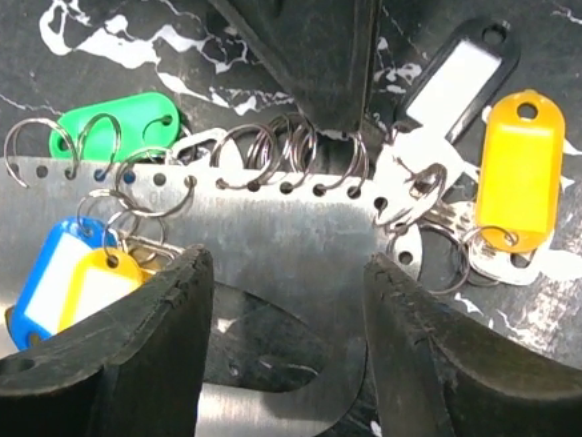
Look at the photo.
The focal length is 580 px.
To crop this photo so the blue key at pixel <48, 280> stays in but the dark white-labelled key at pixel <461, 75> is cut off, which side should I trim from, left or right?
Right
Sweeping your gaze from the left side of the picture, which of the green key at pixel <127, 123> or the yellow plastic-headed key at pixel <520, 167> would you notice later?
The yellow plastic-headed key
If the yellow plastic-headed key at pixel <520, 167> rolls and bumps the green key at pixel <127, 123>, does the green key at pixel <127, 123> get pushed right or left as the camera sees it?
Left
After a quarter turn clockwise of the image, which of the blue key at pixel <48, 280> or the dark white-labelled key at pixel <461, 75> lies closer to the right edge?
The dark white-labelled key
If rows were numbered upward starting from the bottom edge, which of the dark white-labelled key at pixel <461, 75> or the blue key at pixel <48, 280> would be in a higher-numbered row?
The dark white-labelled key
